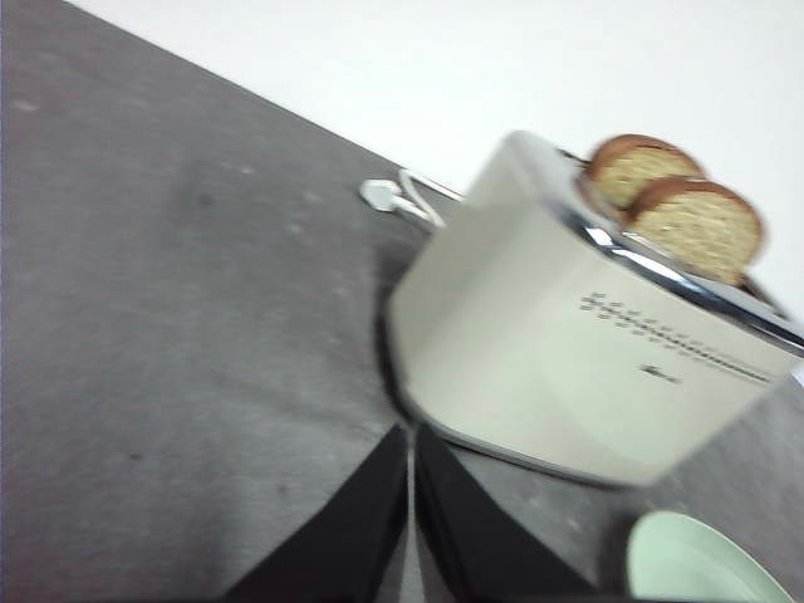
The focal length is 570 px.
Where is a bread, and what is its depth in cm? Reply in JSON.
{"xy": [630, 160], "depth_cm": 38.2}
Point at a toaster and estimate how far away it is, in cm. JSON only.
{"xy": [559, 348], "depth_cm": 33.4}
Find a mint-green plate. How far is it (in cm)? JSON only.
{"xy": [680, 558], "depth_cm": 43.7}
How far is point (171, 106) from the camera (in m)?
0.56
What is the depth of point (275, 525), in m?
0.28
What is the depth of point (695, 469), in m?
0.57
